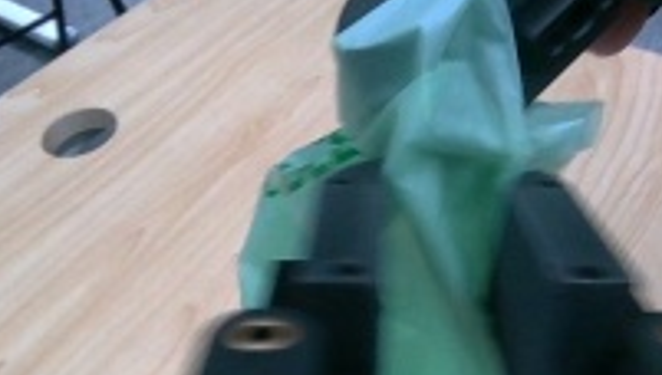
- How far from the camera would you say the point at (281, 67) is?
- That's 504 millimeters.
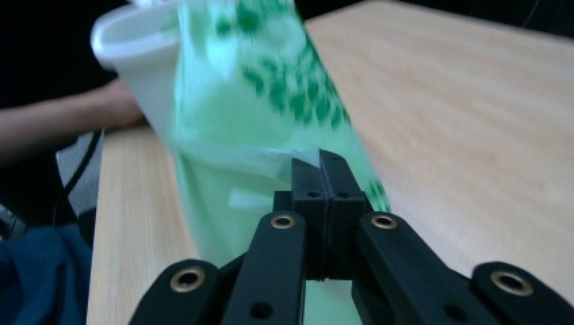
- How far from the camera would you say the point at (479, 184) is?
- That's 238 millimeters.
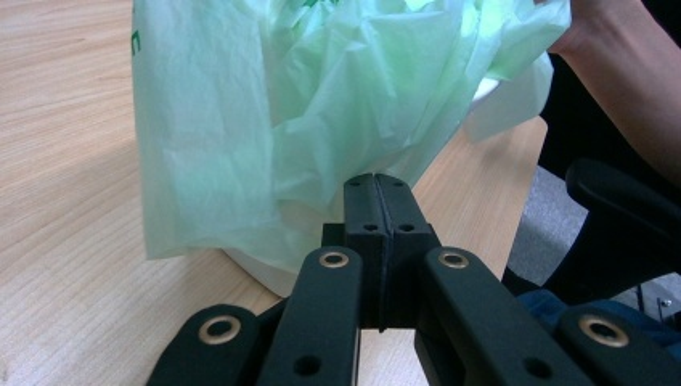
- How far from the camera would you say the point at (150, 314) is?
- That's 182 millimeters.
